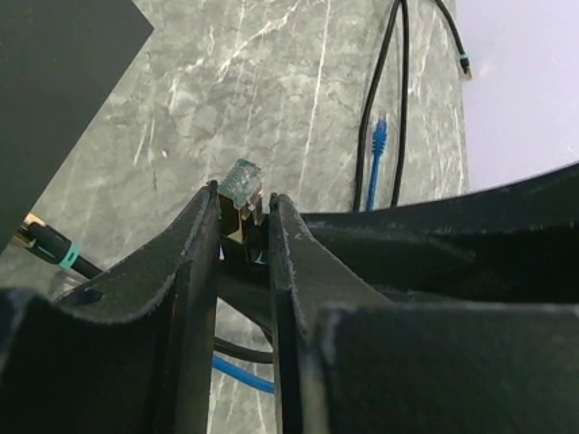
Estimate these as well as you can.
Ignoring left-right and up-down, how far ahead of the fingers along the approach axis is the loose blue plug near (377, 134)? Approximately 243 mm.
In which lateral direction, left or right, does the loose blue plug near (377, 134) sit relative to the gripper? Right.
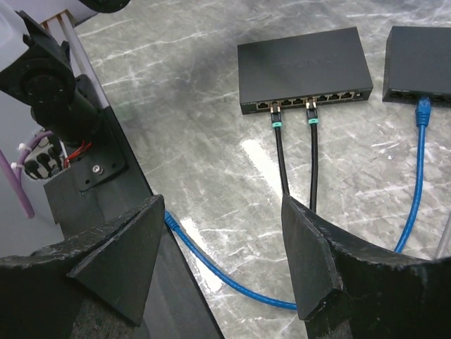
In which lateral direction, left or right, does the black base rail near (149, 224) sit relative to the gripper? Left.
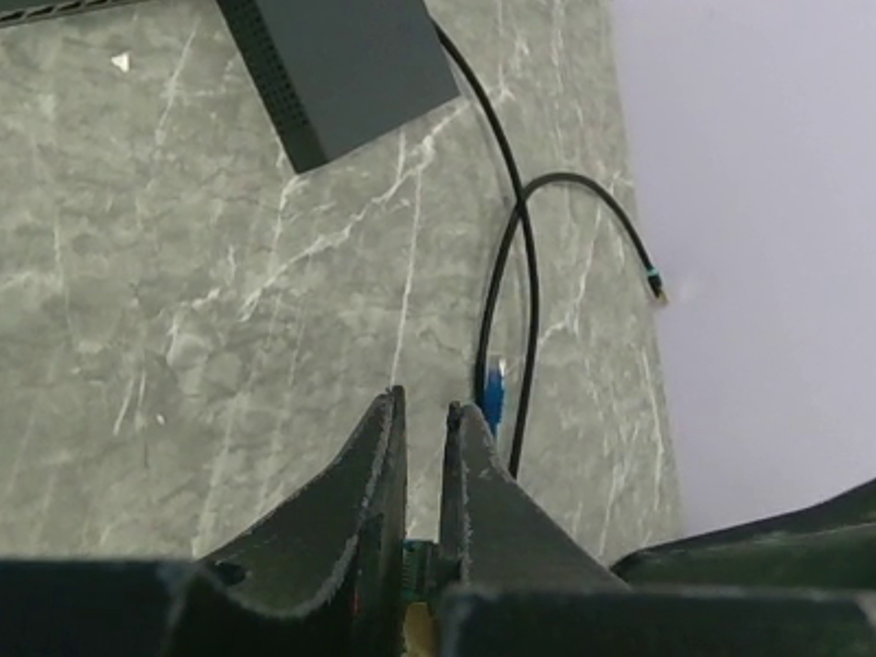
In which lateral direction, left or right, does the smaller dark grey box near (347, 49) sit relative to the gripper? Left.
